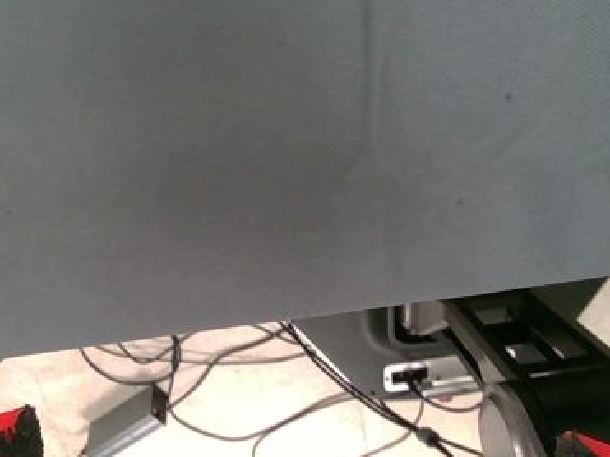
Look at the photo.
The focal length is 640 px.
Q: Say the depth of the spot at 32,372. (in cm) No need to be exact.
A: 135 cm
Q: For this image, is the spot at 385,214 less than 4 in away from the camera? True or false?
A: false
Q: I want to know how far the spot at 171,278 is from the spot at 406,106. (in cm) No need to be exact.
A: 10 cm
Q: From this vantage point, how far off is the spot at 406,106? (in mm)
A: 217 mm
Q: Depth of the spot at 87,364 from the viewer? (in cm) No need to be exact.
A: 136 cm
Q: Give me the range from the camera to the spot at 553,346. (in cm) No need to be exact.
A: 75 cm
